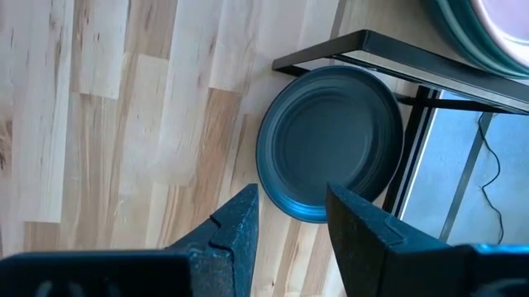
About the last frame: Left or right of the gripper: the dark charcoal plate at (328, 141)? right
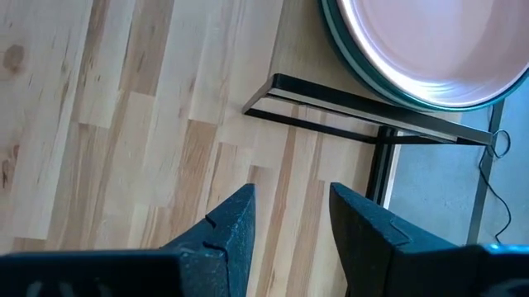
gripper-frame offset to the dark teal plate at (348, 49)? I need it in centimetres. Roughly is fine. right 4; up 6; forward 10
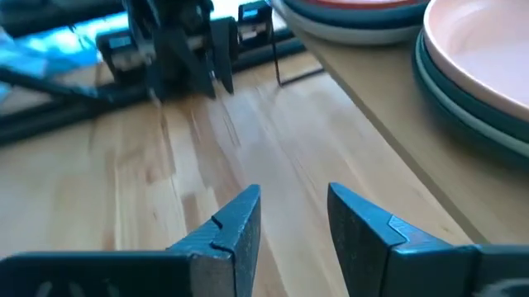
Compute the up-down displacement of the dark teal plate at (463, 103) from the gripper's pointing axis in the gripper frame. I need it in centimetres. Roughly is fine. up 3
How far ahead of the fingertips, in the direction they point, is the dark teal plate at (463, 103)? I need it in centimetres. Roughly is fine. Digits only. 6
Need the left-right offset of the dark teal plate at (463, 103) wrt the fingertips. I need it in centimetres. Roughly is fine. right 10
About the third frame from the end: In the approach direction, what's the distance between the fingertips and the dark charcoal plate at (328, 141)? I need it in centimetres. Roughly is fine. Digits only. 23
